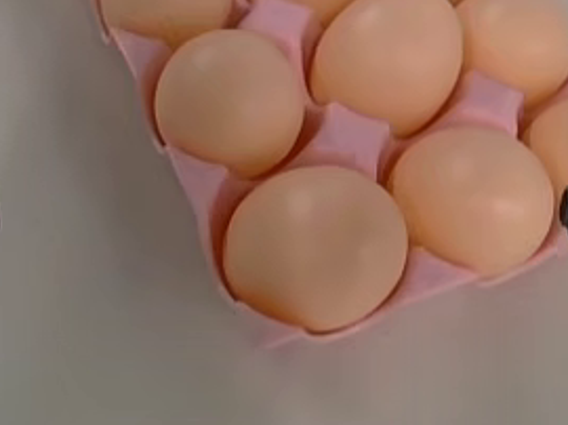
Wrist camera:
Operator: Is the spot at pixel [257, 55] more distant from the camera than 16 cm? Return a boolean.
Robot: True
